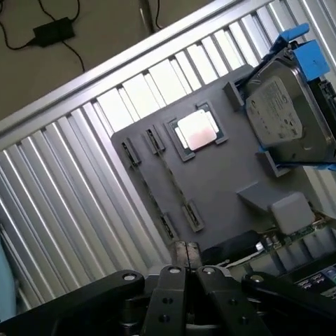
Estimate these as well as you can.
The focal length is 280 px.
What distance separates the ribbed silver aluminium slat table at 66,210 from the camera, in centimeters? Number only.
37.6

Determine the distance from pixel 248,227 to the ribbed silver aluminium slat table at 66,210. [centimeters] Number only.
24.8

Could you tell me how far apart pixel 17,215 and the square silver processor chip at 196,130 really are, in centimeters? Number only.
27.2

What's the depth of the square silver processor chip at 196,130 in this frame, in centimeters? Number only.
34.6

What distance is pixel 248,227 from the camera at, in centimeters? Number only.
36.2

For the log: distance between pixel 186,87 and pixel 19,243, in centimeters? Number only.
31.6

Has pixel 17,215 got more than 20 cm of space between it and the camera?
Yes.

